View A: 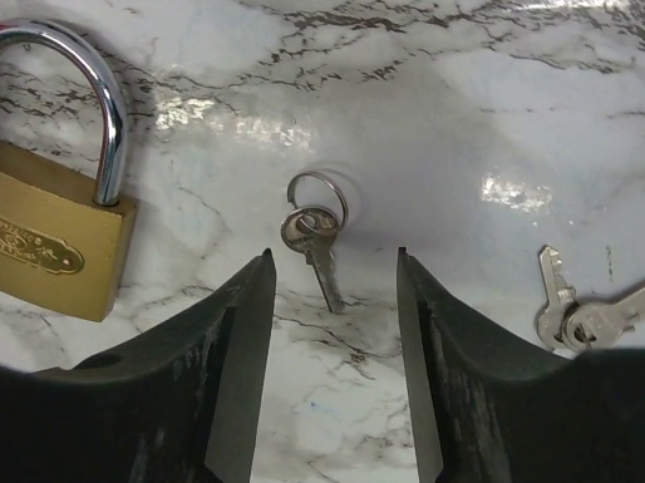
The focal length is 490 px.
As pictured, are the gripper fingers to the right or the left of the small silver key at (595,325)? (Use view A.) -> left
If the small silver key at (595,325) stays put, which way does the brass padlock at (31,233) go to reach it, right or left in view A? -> right
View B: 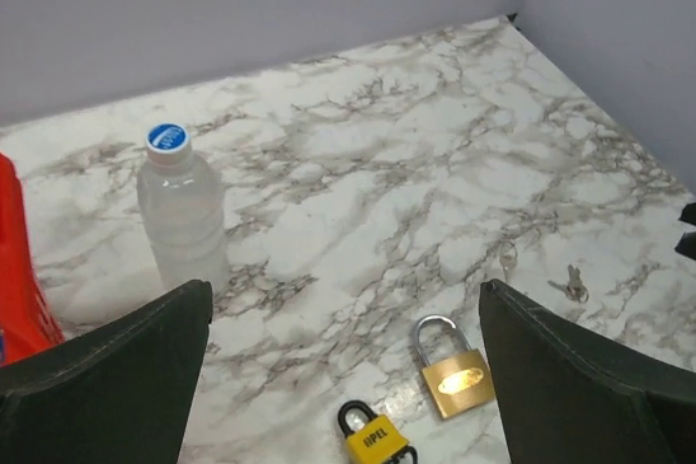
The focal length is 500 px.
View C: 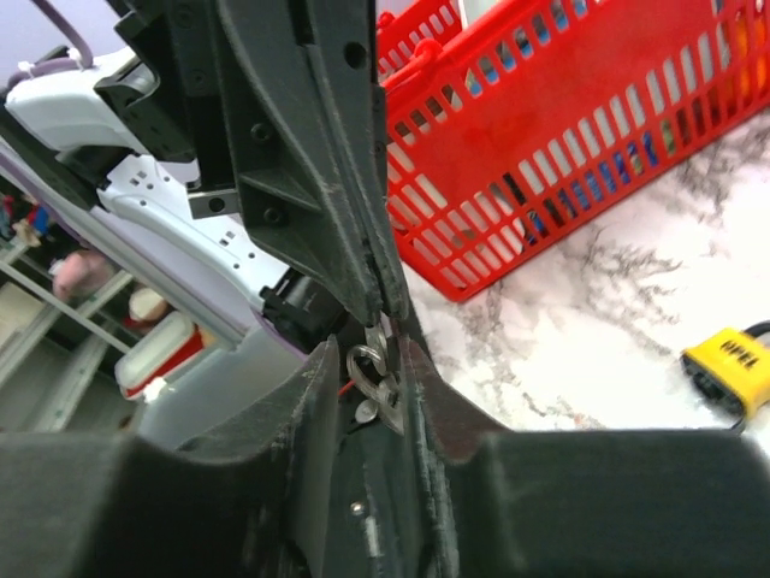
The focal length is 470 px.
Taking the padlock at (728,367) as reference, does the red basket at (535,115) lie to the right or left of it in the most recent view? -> left
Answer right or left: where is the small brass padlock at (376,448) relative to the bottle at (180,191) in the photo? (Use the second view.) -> right
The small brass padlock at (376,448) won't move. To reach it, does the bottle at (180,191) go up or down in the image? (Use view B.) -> down
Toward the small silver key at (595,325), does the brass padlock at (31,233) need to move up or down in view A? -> down
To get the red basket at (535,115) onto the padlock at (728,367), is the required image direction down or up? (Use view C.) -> down
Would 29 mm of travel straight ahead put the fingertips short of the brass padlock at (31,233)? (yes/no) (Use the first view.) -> no
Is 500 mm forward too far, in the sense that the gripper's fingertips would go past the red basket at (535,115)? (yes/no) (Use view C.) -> yes
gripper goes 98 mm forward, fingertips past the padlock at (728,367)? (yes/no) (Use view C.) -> yes
